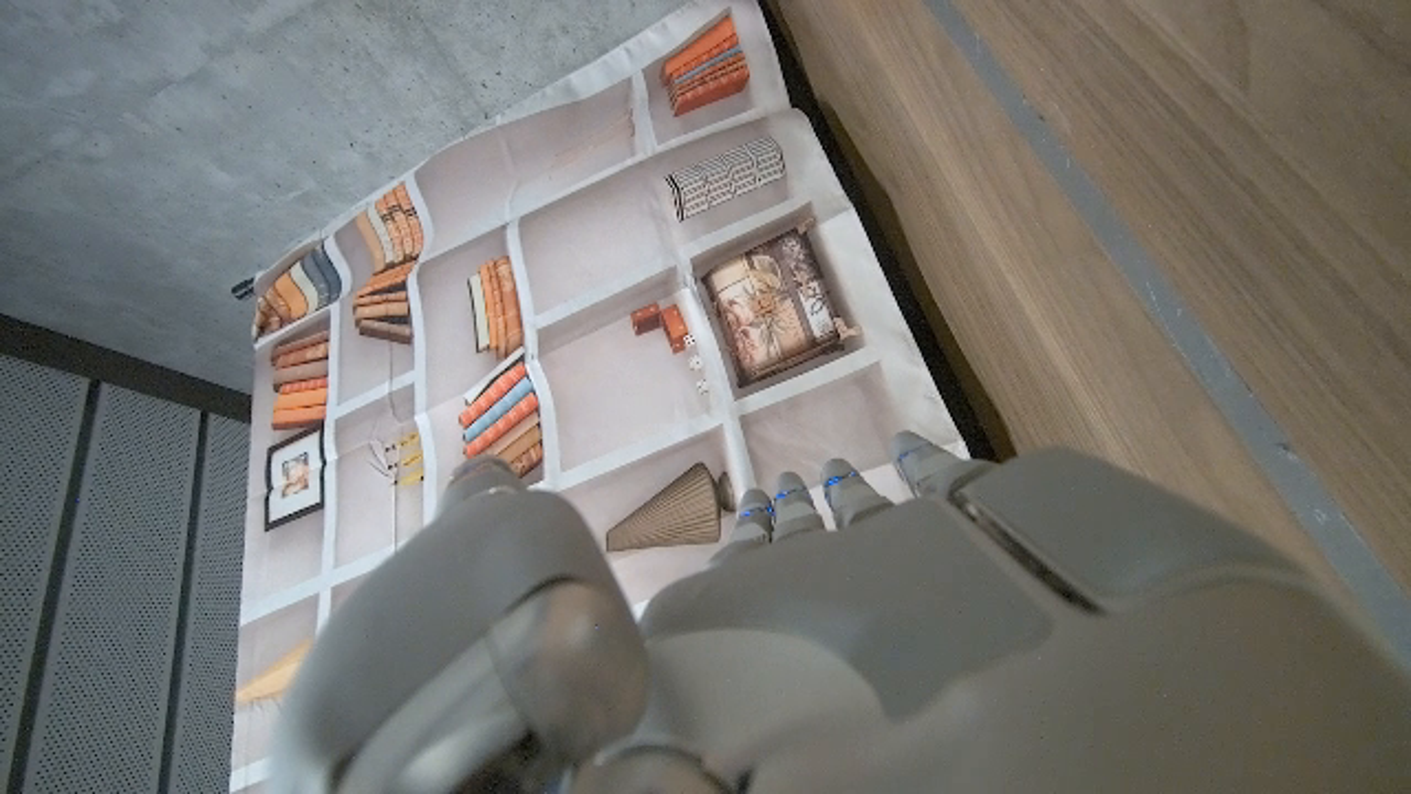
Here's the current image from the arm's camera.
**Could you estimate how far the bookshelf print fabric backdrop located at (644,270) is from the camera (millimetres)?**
about 577 mm

